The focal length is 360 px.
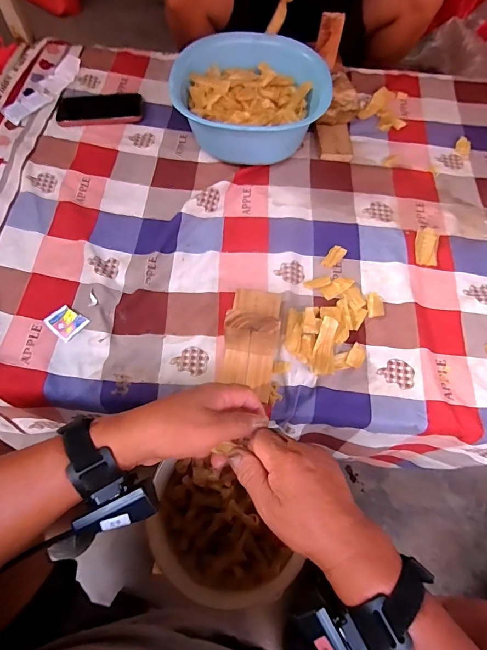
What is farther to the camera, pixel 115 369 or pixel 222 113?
pixel 222 113

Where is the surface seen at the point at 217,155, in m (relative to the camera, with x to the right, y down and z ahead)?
(-0.047, -0.307, 0.655)

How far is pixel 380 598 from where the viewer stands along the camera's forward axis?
27.2 centimetres

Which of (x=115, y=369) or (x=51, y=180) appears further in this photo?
(x=51, y=180)

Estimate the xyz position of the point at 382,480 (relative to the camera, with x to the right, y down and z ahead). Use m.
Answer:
(0.302, 0.338, 0.787)

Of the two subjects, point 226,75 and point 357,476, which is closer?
point 226,75

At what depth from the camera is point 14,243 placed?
578 millimetres

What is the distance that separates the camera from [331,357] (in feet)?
1.66

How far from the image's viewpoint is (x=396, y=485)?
30.57 inches

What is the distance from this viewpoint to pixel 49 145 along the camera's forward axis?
0.68m

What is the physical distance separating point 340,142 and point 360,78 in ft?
0.72

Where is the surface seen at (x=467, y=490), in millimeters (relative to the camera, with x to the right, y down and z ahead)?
(480, 354, 776)

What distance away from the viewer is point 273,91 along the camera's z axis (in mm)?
639

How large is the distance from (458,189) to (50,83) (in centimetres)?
82.3

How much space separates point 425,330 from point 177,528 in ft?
1.66

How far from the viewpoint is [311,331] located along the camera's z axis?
0.53 m

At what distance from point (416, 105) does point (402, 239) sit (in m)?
0.34

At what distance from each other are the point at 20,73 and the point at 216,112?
0.44 meters

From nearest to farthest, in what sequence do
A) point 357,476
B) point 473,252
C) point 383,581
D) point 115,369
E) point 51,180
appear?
point 383,581 → point 115,369 → point 473,252 → point 51,180 → point 357,476

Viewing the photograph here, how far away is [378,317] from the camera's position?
0.54 metres

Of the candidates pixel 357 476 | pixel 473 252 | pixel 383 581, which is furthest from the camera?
pixel 357 476

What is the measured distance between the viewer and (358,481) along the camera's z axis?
788 mm

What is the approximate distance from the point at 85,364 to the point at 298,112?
0.55 metres
